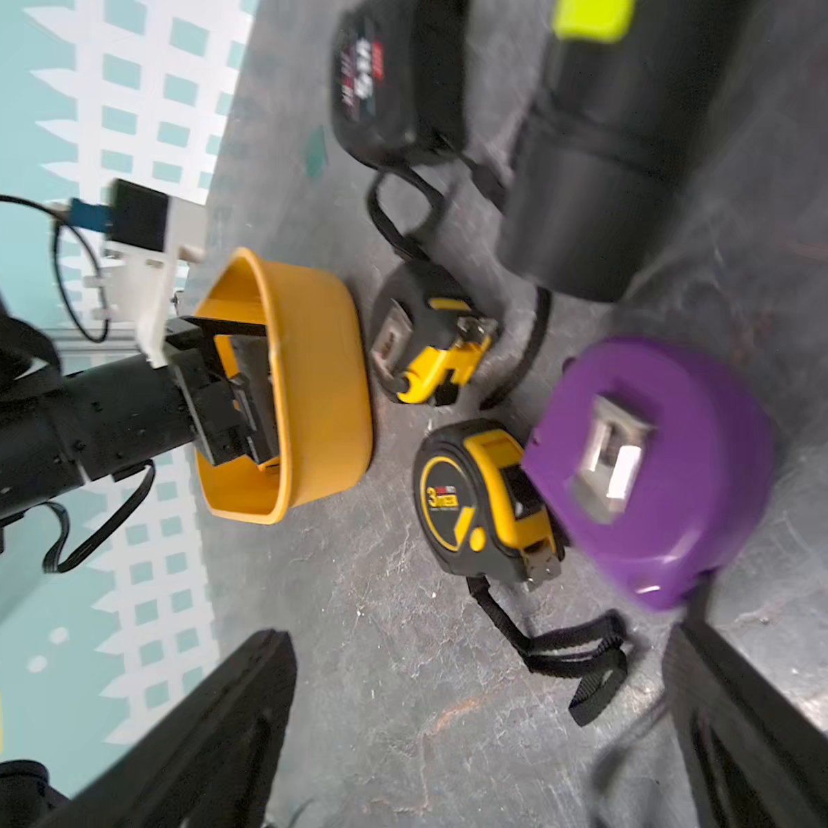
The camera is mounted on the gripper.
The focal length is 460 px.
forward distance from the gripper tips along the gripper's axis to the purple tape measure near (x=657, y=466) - 3.4 cm.
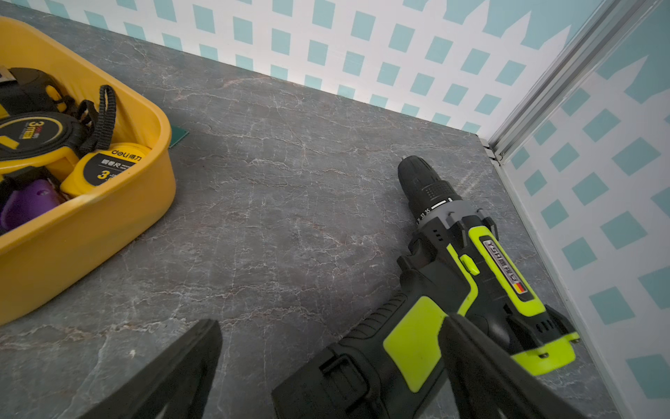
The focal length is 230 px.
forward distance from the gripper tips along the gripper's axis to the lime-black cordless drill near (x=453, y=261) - 7.8 cm.
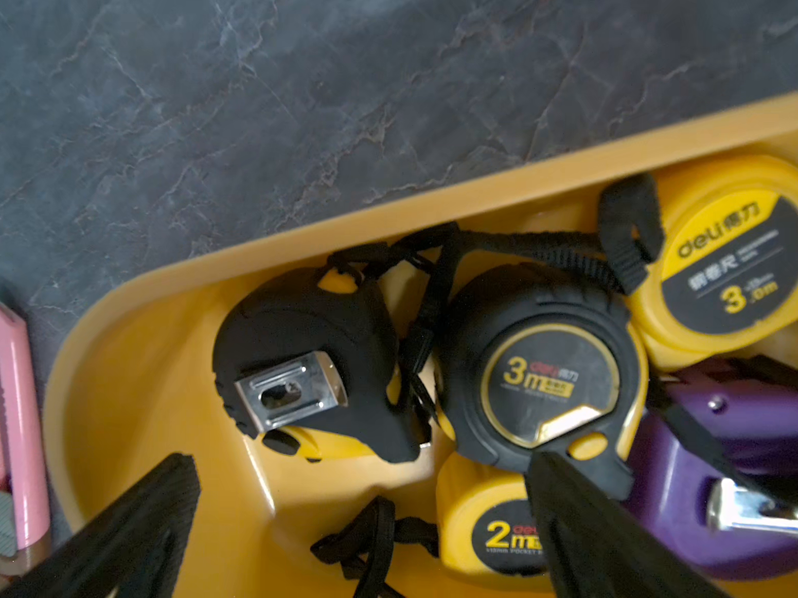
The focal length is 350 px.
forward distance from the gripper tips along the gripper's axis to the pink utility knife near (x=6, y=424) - 4.6 cm.
